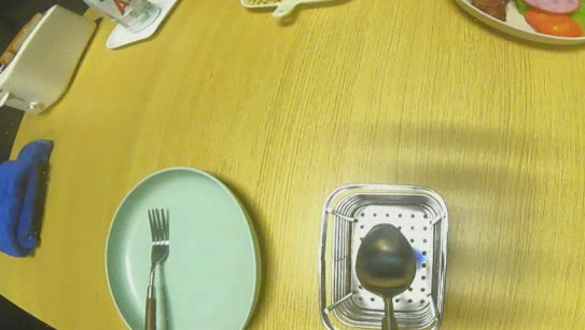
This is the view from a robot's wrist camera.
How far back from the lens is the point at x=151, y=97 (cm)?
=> 46.2 cm.
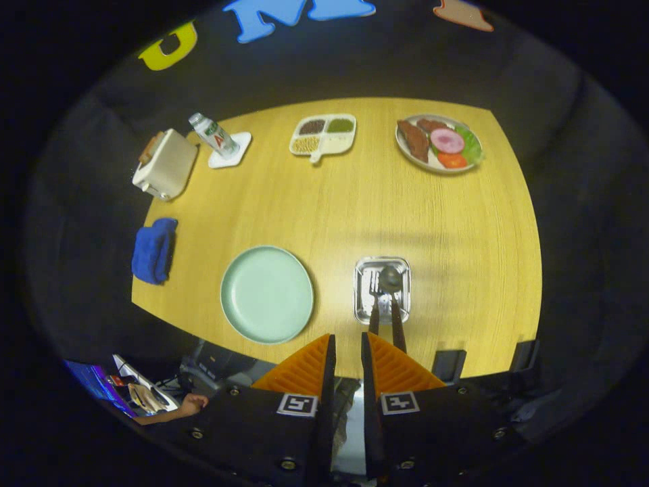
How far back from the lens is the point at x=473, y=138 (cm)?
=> 37.3 cm.
